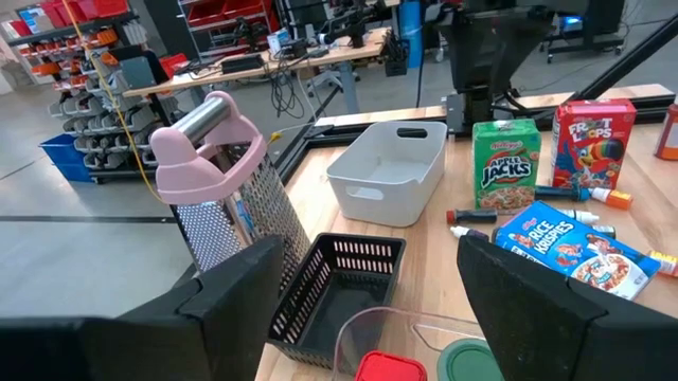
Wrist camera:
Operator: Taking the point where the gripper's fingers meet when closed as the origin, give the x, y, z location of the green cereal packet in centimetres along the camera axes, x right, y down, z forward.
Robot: (19.2, -8.6, 30.8)
